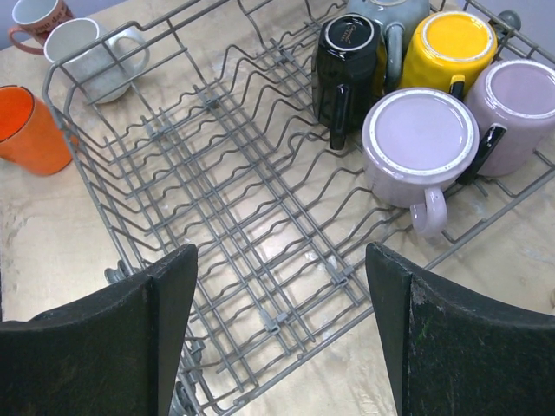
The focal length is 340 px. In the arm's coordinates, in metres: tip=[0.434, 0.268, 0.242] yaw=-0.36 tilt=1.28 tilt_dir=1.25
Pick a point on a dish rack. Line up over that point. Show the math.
Dish rack: pixel (211, 156)
Going straight down, the gripper lands at: (310, 307)
Offset right in the picture ≈ -0.121 m
Offset up in the picture ≈ 0.189 m
Picture right, in the arm's axes = (cos(yaw), sin(yaw)) = (cos(-0.36), sin(-0.36)) = (0.936, -0.352)
Picture up, in the arm's axes = (-sin(yaw), cos(yaw)) = (0.352, 0.936)
Move = offset right × picture right + offset up × picture up = -0.121 × (0.936, -0.352) + 0.189 × (0.352, 0.936) = (-0.047, 0.219) m
Goal = tip + move = (0.434, 0.268) + (-0.047, 0.219) = (0.387, 0.487) m
Length of the move = √((-0.047)² + 0.219²) = 0.224 m
Already lined up (within 0.02 m)? 0.224 ≥ 0.02, so no
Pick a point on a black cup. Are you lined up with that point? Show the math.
Black cup: pixel (349, 58)
Going straight down, the gripper lands at: (310, 307)
Offset right in the picture ≈ 0.051 m
Offset up in the picture ≈ 0.215 m
Picture right, in the arm's axes = (cos(yaw), sin(yaw)) = (cos(-0.36), sin(-0.36)) = (0.936, -0.352)
Picture up, in the arm's axes = (-sin(yaw), cos(yaw)) = (0.352, 0.936)
Move = offset right × picture right + offset up × picture up = 0.051 × (0.936, -0.352) + 0.215 × (0.352, 0.936) = (0.123, 0.183) m
Goal = tip + move = (0.434, 0.268) + (0.123, 0.183) = (0.557, 0.451) m
Length of the move = √(0.123² + 0.183²) = 0.220 m
Lined up (within 0.02 m)? 0.220 ≥ 0.02, so no
